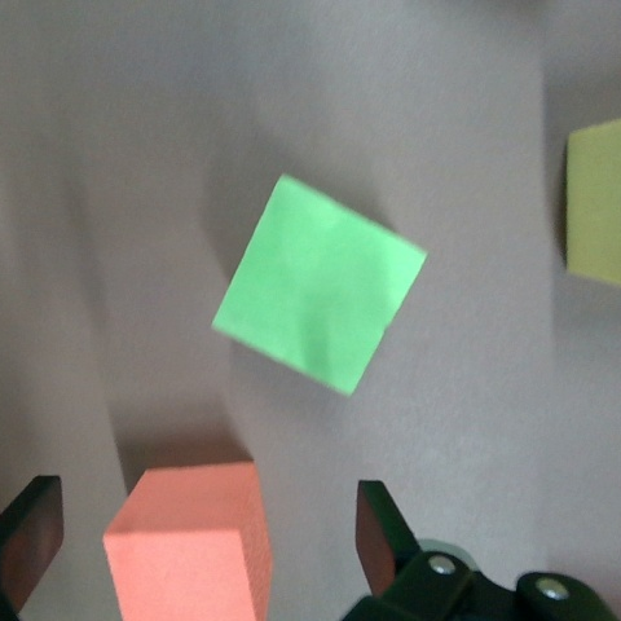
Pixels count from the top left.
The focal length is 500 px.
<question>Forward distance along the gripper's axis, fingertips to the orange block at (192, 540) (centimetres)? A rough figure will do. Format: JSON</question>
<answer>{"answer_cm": 4}</answer>
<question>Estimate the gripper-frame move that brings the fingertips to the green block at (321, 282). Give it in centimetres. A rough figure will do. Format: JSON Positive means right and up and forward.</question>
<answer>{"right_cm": 4, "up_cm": 7, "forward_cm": 2}</answer>
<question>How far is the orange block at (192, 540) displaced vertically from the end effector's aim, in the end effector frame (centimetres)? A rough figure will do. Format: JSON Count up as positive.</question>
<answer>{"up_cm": -4}</answer>
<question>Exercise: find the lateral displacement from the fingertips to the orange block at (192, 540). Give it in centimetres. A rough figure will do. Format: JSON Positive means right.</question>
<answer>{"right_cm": -1}</answer>
